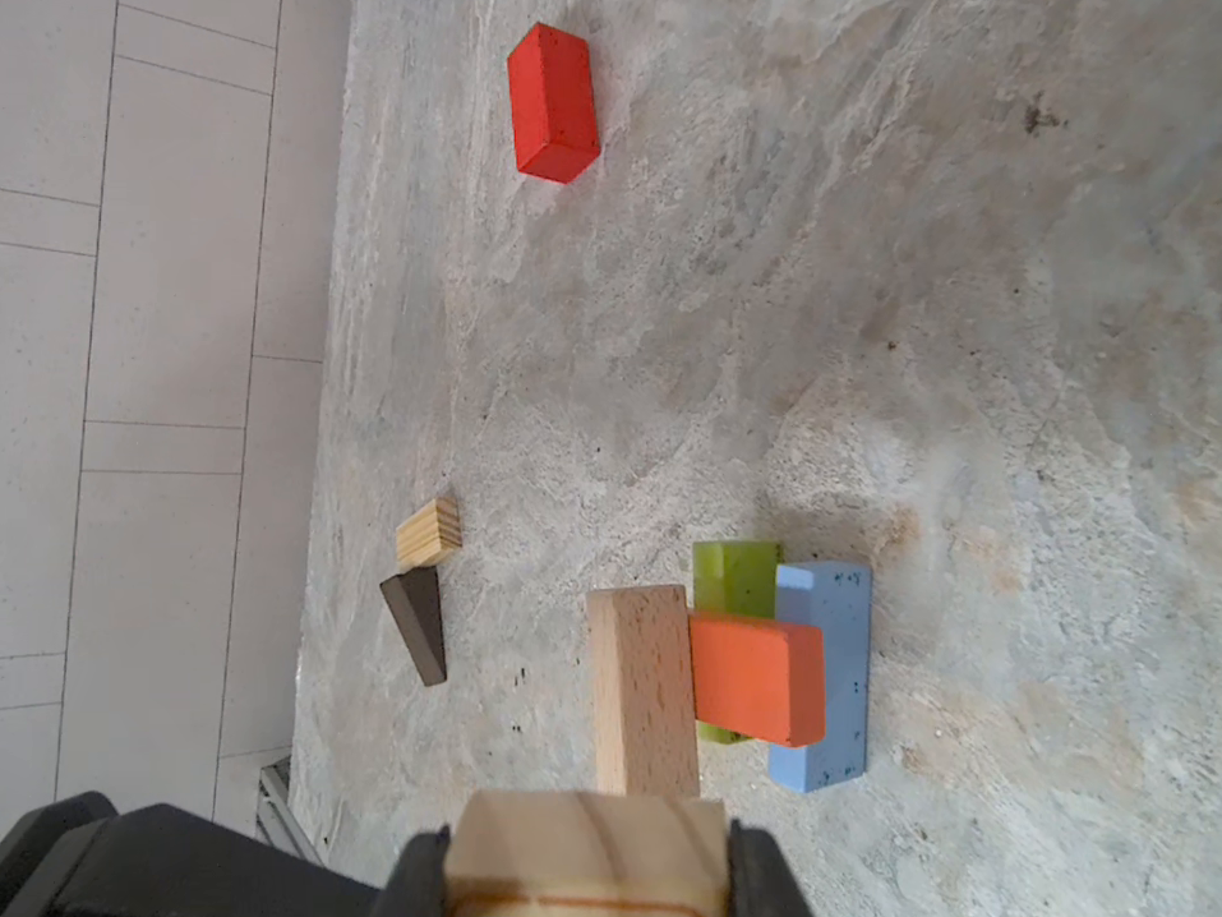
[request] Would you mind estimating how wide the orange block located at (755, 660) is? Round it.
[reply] 4 centimeters
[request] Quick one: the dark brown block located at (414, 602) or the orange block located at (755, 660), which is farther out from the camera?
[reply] The dark brown block
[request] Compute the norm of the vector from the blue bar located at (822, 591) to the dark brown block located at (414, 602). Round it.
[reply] 31 centimeters
